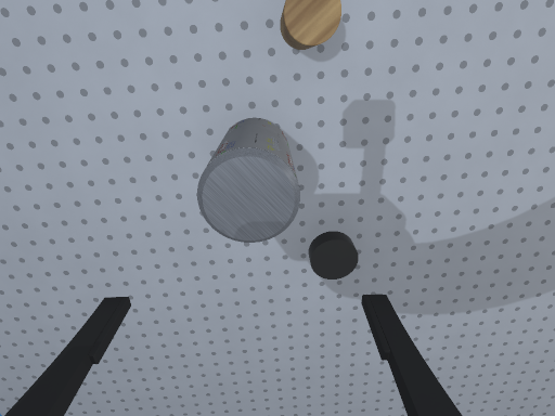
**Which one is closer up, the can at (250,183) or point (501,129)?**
The can at (250,183).

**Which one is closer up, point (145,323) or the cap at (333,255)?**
The cap at (333,255).

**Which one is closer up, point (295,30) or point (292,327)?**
Point (295,30).

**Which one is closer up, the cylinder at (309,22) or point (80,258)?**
The cylinder at (309,22).

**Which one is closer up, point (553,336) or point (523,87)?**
Point (523,87).

